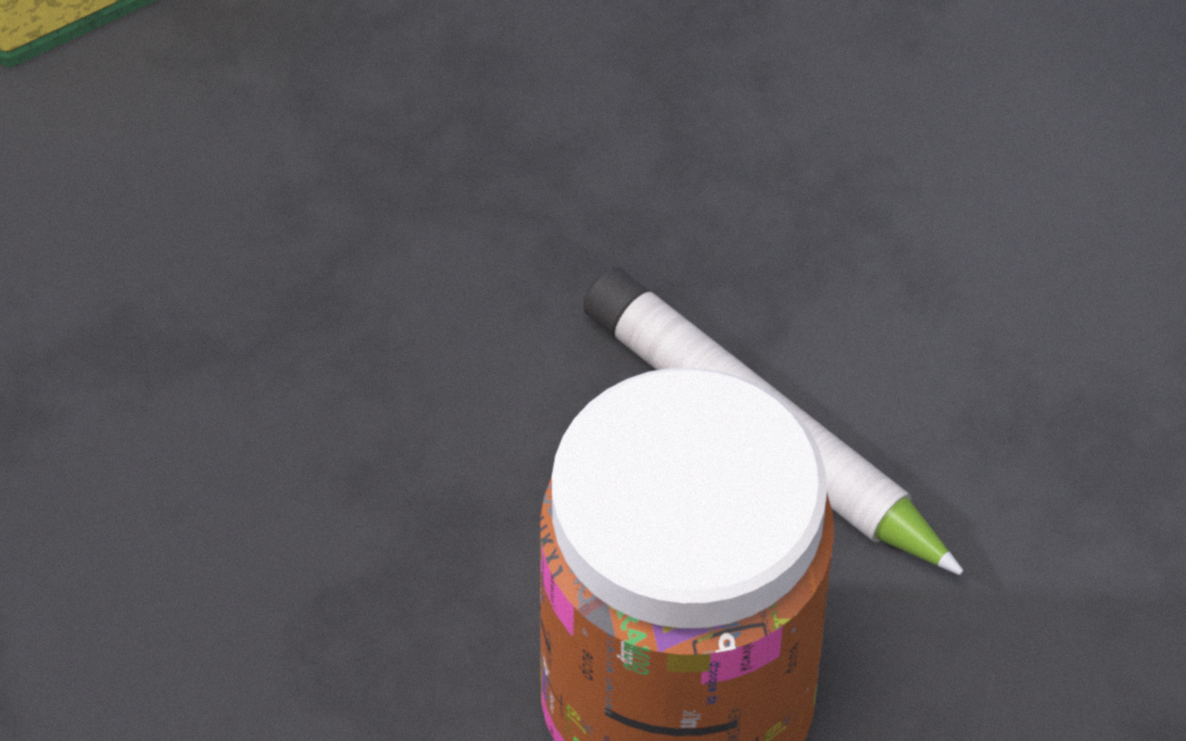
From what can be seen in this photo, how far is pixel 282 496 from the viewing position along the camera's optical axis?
104.0cm

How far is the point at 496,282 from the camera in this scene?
1.074m

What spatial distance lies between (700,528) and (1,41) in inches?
10.82

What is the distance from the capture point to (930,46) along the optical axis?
1.115 m

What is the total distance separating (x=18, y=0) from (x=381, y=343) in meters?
0.129

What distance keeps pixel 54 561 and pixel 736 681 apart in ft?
0.605

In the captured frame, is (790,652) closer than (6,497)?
Yes

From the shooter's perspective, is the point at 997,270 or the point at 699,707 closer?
the point at 699,707

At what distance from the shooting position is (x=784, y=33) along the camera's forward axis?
1.116 metres

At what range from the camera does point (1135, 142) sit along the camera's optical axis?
43.27 inches

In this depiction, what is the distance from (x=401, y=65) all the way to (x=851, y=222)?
12.4 centimetres

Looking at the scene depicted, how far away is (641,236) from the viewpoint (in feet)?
3.550

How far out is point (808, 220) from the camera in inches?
42.72

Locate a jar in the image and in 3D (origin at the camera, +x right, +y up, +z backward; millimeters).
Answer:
(684, 565), at (19, -41, -915)

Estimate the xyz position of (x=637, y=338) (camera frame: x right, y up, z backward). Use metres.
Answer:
(0.011, 0.008, -1.053)

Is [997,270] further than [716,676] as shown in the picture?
Yes

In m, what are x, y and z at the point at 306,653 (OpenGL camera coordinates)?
(-0.068, -0.067, -1.017)

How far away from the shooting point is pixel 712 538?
91.8cm
